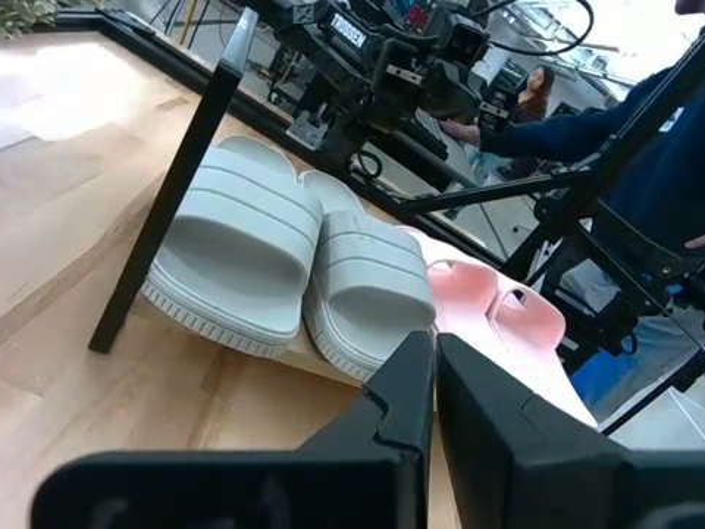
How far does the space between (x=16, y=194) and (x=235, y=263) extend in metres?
0.151

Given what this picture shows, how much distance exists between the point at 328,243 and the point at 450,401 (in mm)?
235

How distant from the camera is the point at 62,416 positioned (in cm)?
22.3

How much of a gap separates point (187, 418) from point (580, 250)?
75.6 cm

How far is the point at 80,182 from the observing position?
33.7 centimetres

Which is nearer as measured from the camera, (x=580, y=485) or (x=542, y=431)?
(x=580, y=485)

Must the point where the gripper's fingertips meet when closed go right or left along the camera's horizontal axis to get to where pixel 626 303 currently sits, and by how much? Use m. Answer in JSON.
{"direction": "right", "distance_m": 0.486}

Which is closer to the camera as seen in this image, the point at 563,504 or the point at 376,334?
the point at 563,504

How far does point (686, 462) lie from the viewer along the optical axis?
3.2 cm

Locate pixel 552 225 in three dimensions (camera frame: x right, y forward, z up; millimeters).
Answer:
(345, 793, 67)

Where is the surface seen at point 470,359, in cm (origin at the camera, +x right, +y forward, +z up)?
(2.2, 8.7, -1.8)

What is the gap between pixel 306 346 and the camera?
28.9 cm

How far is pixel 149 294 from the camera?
0.241 meters

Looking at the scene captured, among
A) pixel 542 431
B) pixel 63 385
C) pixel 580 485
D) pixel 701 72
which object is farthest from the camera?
pixel 701 72

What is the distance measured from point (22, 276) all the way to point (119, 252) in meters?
0.058

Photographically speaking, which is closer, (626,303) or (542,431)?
(542,431)

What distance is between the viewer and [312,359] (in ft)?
0.932

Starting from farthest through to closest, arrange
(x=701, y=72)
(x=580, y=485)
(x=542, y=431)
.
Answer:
(x=701, y=72) > (x=542, y=431) > (x=580, y=485)

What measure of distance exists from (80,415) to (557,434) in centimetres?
23.1

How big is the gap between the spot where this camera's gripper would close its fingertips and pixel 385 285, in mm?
184

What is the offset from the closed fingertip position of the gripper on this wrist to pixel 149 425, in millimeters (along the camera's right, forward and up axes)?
(-119, 133, -59)

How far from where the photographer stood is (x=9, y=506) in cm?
19.0

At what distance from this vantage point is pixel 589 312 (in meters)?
0.862

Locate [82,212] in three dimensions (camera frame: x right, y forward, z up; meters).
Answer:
(-0.172, 0.318, 0.033)

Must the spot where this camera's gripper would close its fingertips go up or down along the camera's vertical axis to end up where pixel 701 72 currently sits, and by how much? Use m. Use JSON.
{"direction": "up", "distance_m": 0.294}

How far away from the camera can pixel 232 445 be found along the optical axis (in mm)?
258

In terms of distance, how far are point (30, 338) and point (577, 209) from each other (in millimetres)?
764
